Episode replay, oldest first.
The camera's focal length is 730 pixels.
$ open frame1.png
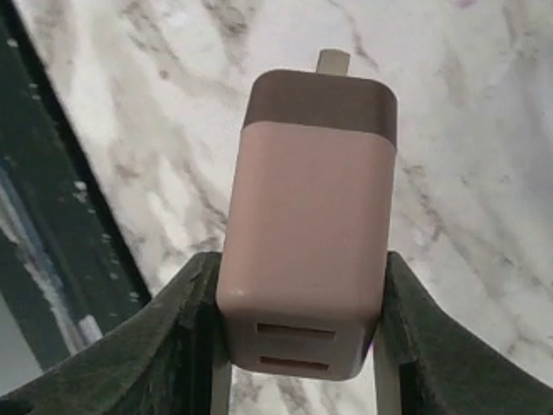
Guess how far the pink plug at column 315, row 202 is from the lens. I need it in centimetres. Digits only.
11.9
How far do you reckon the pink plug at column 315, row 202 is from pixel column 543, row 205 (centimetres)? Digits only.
10.1
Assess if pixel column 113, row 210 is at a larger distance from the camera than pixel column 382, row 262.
yes
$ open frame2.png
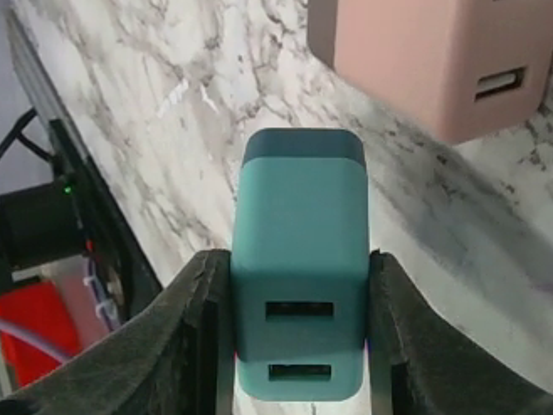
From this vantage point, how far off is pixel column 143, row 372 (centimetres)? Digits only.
8.6
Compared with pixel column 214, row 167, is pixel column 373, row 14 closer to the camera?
yes
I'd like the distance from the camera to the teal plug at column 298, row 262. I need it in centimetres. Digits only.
13.2
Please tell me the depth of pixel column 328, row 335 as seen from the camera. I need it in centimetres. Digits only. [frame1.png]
11.8
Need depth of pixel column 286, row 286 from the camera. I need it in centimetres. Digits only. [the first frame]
11.3
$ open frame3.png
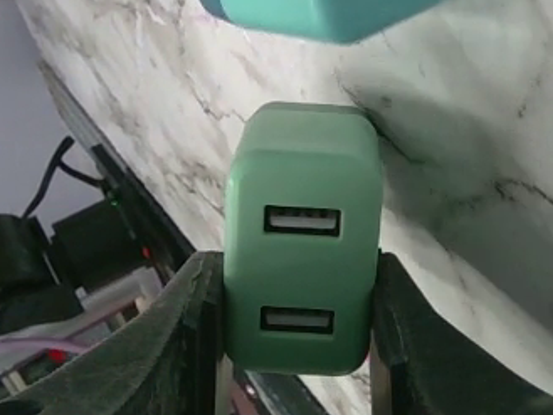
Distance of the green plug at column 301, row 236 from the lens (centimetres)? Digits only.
12.0
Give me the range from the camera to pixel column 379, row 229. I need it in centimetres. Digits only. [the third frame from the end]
11.8
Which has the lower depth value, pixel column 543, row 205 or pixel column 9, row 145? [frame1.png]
pixel column 543, row 205
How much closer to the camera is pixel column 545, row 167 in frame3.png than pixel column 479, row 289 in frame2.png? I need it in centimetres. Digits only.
5.5
